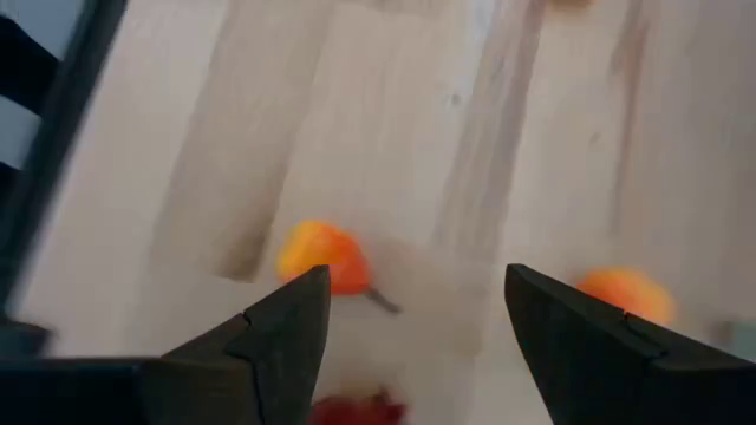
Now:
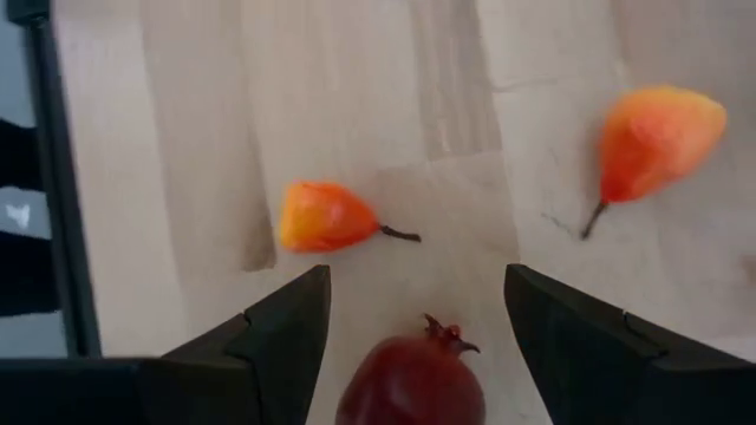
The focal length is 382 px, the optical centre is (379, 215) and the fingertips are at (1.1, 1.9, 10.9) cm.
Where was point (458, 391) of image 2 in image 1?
out of view
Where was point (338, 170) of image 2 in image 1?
[351, 224]
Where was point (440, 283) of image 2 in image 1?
[399, 360]
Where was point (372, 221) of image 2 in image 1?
[365, 280]
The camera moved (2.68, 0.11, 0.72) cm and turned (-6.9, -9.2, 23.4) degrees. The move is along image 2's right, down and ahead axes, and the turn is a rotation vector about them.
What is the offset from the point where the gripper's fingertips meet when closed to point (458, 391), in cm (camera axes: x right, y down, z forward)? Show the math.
Same point in image 1: out of view, so can't triangulate
Estimated depth ≈ 11.1 cm
Right of the camera = (x - centre x) · depth / focal length = (458 - 379) · 11.1 / 382 = 2.3 cm
Down from the camera = (y - centre y) · depth / focal length = (391 - 215) · 11.1 / 382 = 5.1 cm
From the fingertips = (right, down, depth) - fingertips = (2.3, 5.1, 11.1) - (1.1, 1.9, 10.9) = (1.2, 3.2, 0.2) cm
Would the fingertips close on that exact spot? no
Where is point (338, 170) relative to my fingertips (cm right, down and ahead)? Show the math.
Same point in image 1: (351, 224)
Lens distortion: small
With the camera's turn undone = (351, 224) rotated by (6.9, 9.2, -23.4) degrees = (407, 177)
Parallax in x = 407 - 338 = 69 px
Pixels from centre = 407 - 379 = 28 px
Depth = (focal length · move right - pixels from centre · move ahead) / parallax = (382 · 2.68 - 28 · 0.72) / 69 = (1023.76 - 20.16) / 69 = 1003.6 / 69 = 14.5 cm
Right of the camera = (x - centre x) · depth / focal length = (338 - 379) · 14.5 / 382 = -1.6 cm
Down from the camera = (y - centre y) · depth / focal length = (170 - 215) · 14.5 / 382 = -1.7 cm
From the fingertips = (right, down, depth) - fingertips = (-1.6, -1.7, 14.5) - (1.1, 1.9, 10.9) = (-2.7, -3.6, 3.6) cm
Would the fingertips close on that exact spot? no
